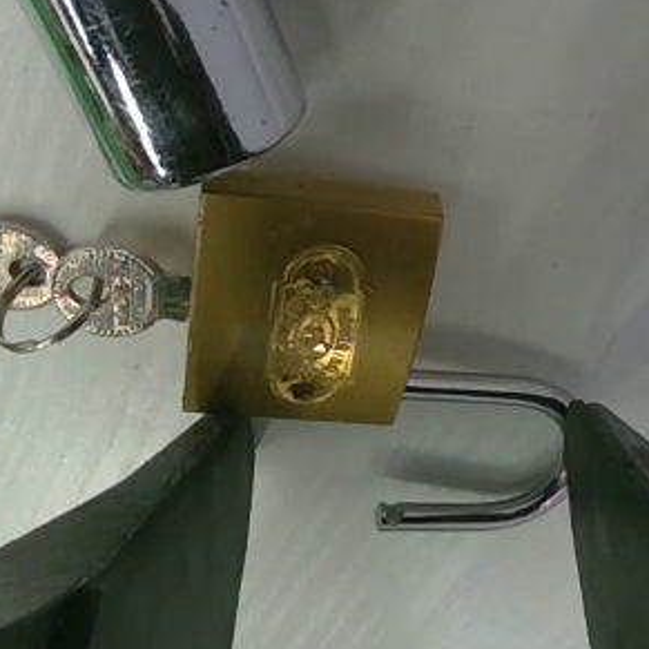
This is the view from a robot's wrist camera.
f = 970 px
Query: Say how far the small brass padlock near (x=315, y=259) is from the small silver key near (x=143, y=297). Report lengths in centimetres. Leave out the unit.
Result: 3.0
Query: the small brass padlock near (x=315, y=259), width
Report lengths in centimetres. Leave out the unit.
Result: 3.1
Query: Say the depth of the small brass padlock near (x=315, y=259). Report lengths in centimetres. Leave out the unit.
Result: 12.5
